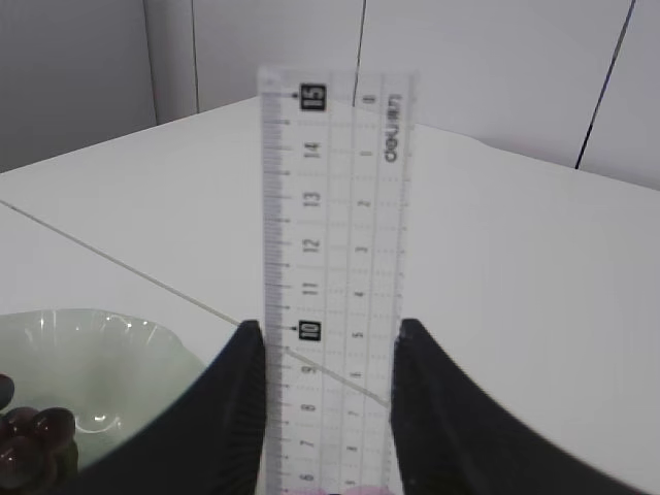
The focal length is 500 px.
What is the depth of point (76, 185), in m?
0.611
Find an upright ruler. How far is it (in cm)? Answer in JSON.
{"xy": [334, 258], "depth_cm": 10.4}
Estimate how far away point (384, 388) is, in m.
0.113
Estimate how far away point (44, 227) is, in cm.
52.4
